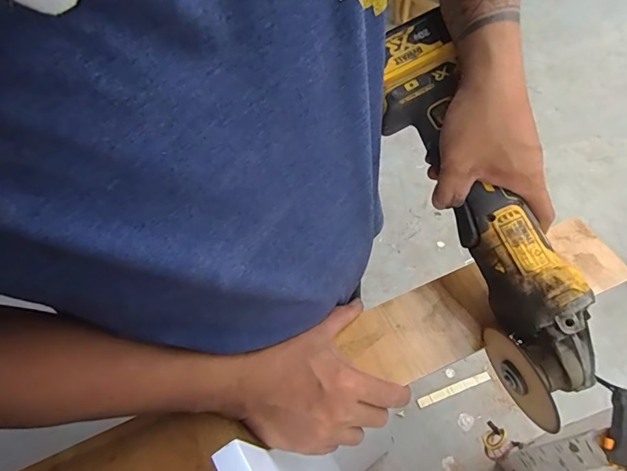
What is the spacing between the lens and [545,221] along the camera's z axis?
0.361m

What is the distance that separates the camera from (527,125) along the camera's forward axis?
33.4cm

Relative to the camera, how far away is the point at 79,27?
15.8 centimetres

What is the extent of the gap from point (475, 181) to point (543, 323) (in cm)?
12.7

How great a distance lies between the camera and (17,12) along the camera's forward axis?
145mm

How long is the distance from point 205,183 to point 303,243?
0.352 ft

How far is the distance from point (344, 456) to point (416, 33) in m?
1.094

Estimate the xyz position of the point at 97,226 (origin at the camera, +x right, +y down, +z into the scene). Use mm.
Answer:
(-107, -4, 203)

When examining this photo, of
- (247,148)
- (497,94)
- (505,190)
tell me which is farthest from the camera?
(505,190)

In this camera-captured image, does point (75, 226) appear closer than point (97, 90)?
No

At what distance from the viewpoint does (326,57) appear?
24.1 centimetres

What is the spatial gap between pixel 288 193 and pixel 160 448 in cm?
27.4

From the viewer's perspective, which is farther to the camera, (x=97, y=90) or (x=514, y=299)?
(x=514, y=299)

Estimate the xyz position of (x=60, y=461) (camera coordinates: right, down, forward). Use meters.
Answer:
(-0.236, 0.210, 0.384)

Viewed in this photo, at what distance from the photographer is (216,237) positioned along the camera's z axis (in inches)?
10.21

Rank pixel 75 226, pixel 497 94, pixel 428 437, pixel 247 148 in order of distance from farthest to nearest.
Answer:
pixel 428 437 → pixel 497 94 → pixel 247 148 → pixel 75 226

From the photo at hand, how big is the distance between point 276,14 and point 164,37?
0.058 metres

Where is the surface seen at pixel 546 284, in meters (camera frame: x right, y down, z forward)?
(0.188, 0.040, 0.332)

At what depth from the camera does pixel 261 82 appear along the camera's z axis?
22.3 centimetres

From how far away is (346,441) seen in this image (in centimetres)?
35.6

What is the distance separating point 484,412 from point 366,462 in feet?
1.214

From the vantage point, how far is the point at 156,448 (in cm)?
37.9

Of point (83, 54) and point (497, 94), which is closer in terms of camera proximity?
point (83, 54)
